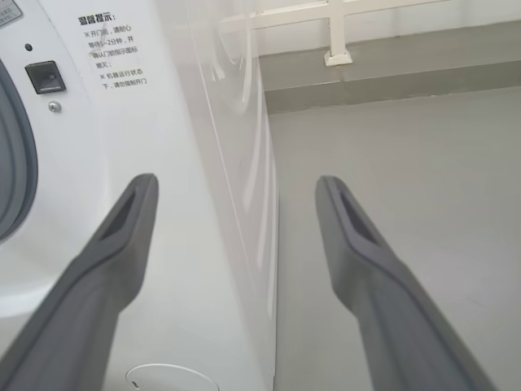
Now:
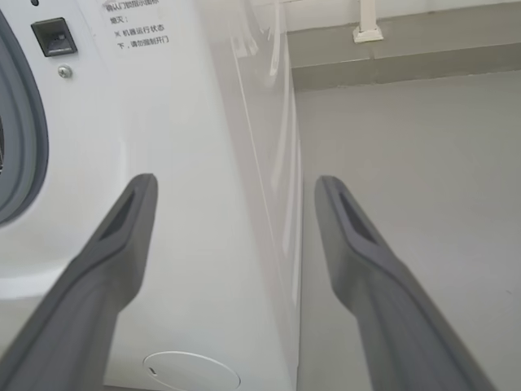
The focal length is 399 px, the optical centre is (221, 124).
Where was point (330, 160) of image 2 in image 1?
[305, 175]
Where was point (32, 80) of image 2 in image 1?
[24, 113]
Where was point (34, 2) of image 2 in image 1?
[28, 47]
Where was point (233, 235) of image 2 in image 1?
[206, 250]
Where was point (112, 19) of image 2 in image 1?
[98, 65]
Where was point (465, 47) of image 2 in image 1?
[428, 69]
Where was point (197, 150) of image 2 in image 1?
[172, 174]
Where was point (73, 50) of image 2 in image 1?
[62, 88]
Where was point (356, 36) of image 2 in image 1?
[327, 60]
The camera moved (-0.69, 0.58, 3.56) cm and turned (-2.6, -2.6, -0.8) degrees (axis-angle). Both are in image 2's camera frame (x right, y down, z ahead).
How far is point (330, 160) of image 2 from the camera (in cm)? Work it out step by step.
Same point in image 1: (305, 175)
Lens distortion: small
With the camera's turn undone = (305, 175) rotated by (2.6, 2.6, 0.8) degrees = (323, 158)
Shift in x = 323 - 330 = -7 px, too small to triangulate
Estimated depth ≈ 81.0 cm
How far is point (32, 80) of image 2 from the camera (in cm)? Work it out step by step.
Same point in image 1: (24, 113)
Lens distortion: small
With the camera's turn undone = (24, 113) rotated by (2.6, 2.6, 0.8) degrees = (46, 93)
Shift in x = 46 - 32 = 14 px
Pixels from centre = 46 - 221 = -175 px
Depth = (focal length * move right - pixels from centre * move ahead) / shift = (399 * (-0.69) - (-175) * 3.56) / 14 = (-275.31 - (-623)) / 14 = 347.69 / 14 = 24.8 cm
